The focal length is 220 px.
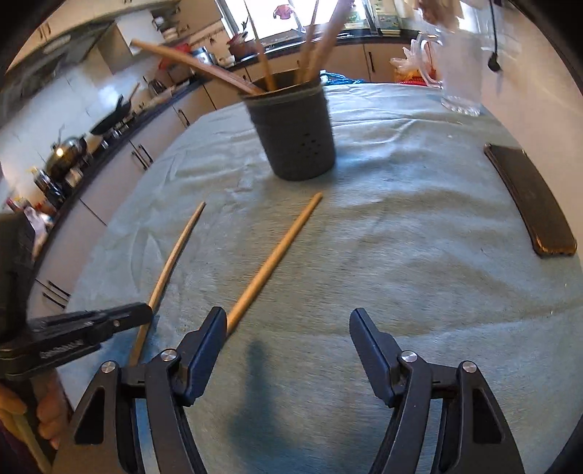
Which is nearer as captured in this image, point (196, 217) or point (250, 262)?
point (250, 262)

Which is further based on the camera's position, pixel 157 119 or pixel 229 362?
pixel 157 119

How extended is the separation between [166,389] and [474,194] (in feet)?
0.847

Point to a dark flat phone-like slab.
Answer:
[532, 201]

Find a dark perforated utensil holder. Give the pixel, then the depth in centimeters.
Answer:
(295,139), 18.3 centimeters

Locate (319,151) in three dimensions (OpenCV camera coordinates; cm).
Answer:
(3.1, -9.7, 19.9)

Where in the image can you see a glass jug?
(459, 73)

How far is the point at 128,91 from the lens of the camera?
1.066 m

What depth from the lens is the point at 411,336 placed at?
116 mm

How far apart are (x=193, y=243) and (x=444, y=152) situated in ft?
0.973

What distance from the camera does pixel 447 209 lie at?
0.154 metres

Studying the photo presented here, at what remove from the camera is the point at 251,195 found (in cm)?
23.2

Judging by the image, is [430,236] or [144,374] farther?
[430,236]

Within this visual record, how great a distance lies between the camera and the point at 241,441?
0.341 ft

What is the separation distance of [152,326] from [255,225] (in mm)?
139

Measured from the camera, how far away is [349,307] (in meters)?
0.139

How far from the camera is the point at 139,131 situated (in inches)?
33.44

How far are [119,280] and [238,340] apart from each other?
0.198 m

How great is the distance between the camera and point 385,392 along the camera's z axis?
6.4 centimetres

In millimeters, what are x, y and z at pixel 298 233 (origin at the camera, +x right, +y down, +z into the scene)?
(9, -15, 185)
